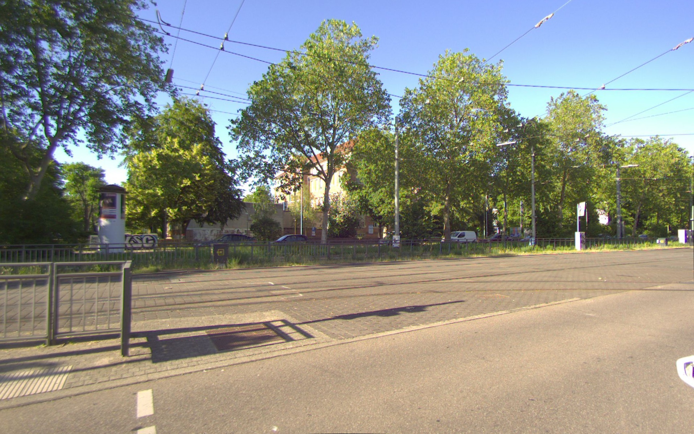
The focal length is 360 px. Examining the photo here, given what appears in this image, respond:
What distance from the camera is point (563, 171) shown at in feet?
154

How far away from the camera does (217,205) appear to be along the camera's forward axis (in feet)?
155

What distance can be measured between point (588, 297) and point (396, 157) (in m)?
25.6

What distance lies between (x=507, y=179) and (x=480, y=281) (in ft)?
119

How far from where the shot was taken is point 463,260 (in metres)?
15.5

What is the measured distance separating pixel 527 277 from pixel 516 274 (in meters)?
0.33

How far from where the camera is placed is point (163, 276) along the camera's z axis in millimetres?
10133

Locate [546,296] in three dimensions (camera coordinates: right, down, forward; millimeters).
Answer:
(4079, 1522, 7372)

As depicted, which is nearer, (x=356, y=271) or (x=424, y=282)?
(x=424, y=282)

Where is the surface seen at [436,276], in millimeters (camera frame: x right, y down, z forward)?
(2521, 1574, 10326)

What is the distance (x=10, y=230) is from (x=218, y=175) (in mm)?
22828

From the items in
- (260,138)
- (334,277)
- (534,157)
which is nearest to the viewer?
(334,277)

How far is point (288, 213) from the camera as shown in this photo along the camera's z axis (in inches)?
2863

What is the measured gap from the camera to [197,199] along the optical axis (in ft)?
118

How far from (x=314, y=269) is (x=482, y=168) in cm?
2954

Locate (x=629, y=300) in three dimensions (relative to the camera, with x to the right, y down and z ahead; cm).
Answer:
(556, 154, 707)

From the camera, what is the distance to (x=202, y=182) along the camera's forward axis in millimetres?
36216

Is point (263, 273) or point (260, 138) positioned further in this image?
point (260, 138)

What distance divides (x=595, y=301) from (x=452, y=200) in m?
46.6

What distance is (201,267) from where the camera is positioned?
12.0 metres

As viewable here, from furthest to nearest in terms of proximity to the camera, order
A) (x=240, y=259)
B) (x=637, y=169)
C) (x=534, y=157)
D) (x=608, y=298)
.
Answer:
(x=637, y=169) → (x=534, y=157) → (x=240, y=259) → (x=608, y=298)

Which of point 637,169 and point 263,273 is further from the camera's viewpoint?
point 637,169

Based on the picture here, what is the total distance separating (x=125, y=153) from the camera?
134 ft
